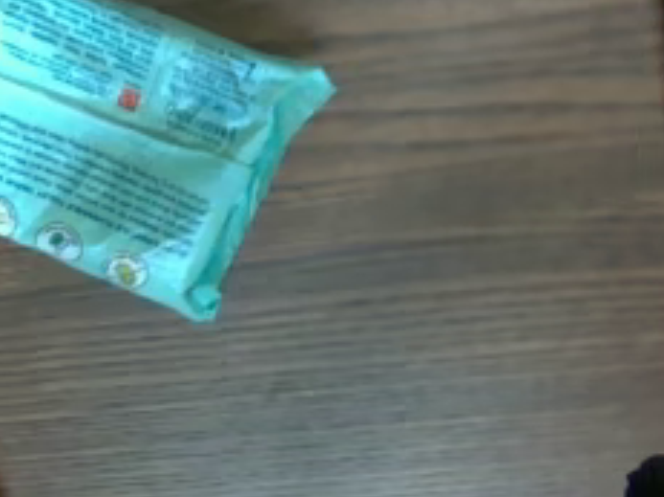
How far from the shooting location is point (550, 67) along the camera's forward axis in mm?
268

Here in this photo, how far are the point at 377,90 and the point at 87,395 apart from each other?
128 millimetres

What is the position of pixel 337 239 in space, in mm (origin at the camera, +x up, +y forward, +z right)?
(3, 279, 1)

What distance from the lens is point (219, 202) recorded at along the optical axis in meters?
0.244

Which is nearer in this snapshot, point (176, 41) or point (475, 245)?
point (176, 41)

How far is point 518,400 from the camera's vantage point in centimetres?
29.7

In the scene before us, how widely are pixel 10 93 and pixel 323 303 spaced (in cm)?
11.1

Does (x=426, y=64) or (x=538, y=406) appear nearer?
(x=426, y=64)

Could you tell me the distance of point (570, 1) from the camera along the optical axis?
0.863 feet

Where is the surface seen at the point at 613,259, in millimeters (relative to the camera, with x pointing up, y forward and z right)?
(-3, 286, 81)

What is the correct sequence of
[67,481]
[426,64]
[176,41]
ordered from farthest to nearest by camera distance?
[67,481], [426,64], [176,41]

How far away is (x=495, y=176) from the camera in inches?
10.88

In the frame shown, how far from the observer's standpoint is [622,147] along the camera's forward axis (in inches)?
10.88

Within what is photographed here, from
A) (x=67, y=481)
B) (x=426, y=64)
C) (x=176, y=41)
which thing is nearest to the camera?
(x=176, y=41)

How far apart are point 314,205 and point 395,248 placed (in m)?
0.027

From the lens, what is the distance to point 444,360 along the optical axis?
0.292 meters

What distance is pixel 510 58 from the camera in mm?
266

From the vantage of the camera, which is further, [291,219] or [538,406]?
[538,406]

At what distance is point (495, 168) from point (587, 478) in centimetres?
10.3

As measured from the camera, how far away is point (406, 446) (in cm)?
29.9

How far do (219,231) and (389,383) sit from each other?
0.258 ft

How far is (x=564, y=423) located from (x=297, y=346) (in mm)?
85

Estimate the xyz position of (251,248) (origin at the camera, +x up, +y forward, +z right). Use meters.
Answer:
(0.000, 0.277, -0.024)
